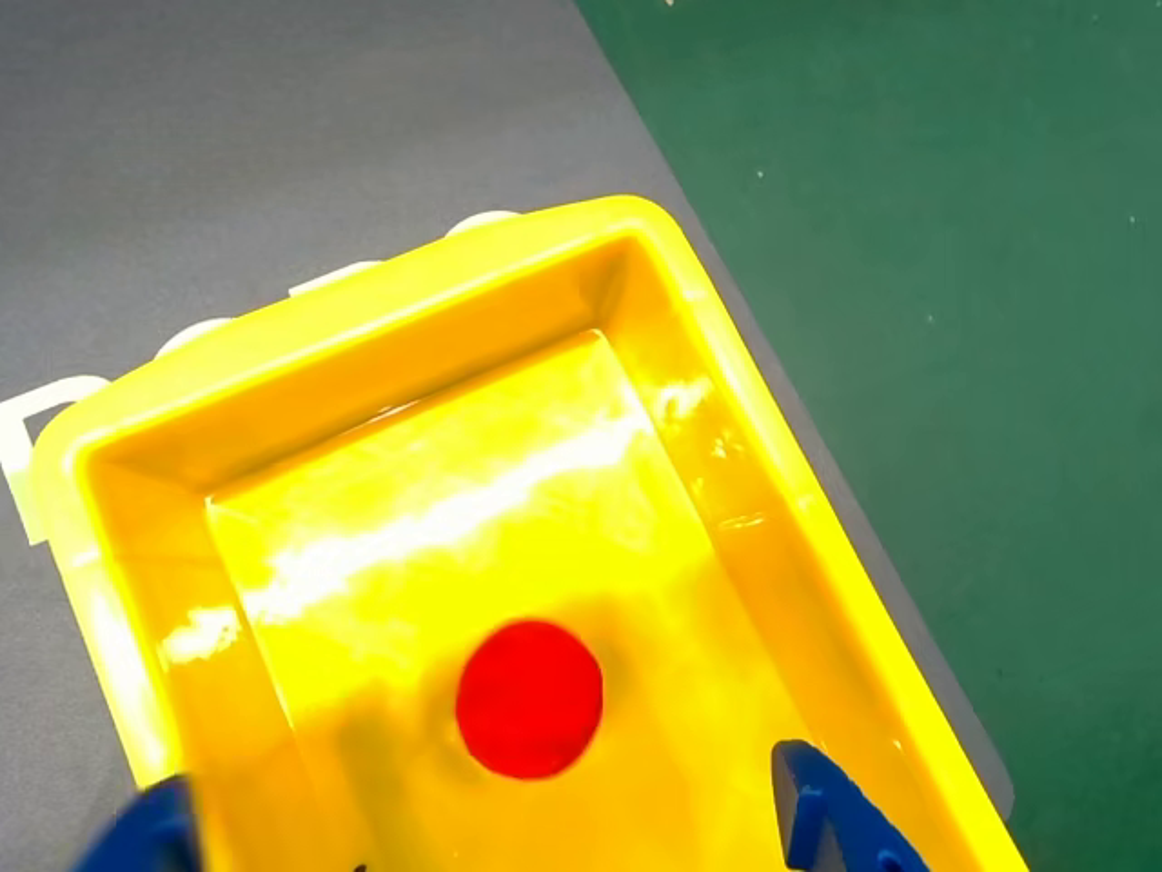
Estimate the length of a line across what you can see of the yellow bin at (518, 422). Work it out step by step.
Actual size ~ 15.8 cm
Edge pixels: (139, 782), (834, 514)
Apparent size = sqrt((834 - 139)**2 + (782 - 514)**2) = 745 px
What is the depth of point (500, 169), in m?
0.22
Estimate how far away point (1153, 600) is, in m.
0.21
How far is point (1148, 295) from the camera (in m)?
0.24
